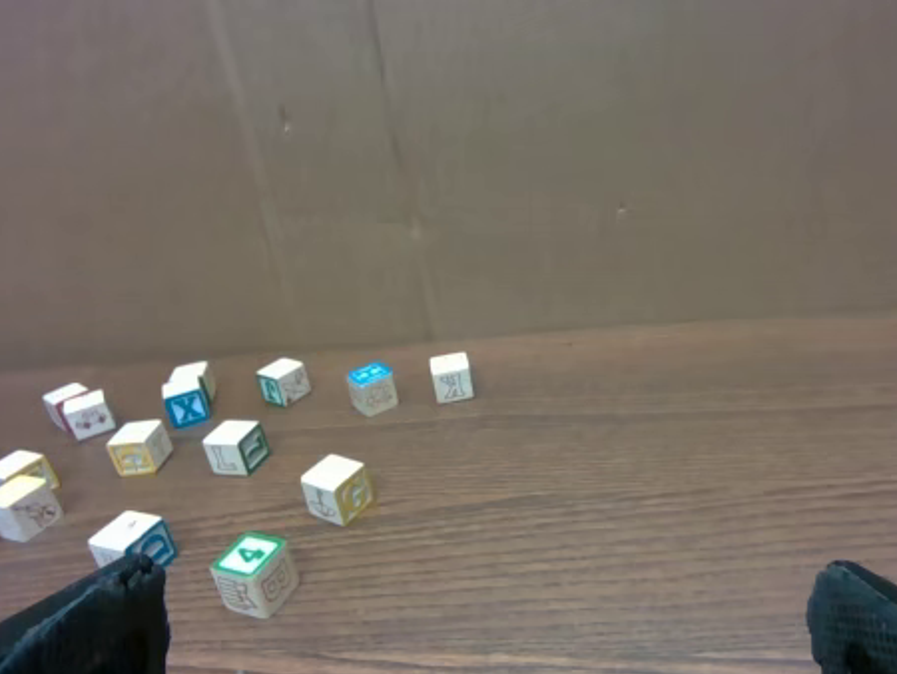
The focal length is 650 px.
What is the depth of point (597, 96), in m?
0.544
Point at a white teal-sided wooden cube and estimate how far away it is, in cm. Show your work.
Pixel: (254, 569)
Opposite edges: (226, 605), (285, 546)
Span in pixels = sqrt((285 - 226)^2 + (605 - 546)^2) = 83 px
Physical span: about 4.4 cm
Depth = focal length * physical span / span in pixels = 650 * 4.4 / 83 = 34.5 cm
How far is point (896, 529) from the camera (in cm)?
34.4
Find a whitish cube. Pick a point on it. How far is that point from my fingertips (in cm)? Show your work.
Where the fingertips would meet: at (500, 594), depth: about 9.5 cm
Whitish cube: at (18, 507), depth: about 42.7 cm
Ahead = object depth - fingertip depth = 42.7 - 9.5 = 33.2 cm
Right of the fingertips: about -32.2 cm
Down from the fingertips: about 6.6 cm
Total distance = sqrt(ahead^2 + right^2 + down^2) = sqrt(33.2^2 + (-32.2)^2 + 6.6^2) = 46.7 cm
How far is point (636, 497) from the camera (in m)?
0.396
